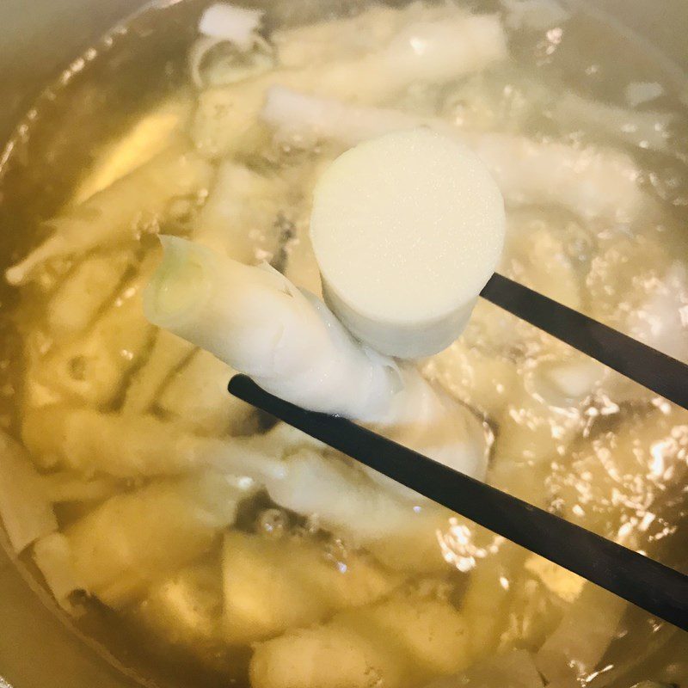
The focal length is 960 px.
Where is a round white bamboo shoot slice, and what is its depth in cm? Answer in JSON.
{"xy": [407, 240], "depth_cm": 16.0}
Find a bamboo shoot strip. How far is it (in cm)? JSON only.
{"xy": [498, 151], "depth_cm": 22.5}
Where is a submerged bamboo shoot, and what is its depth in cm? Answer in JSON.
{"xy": [304, 353], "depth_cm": 15.6}
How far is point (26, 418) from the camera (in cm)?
21.6
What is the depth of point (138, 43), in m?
0.26
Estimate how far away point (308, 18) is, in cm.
25.6
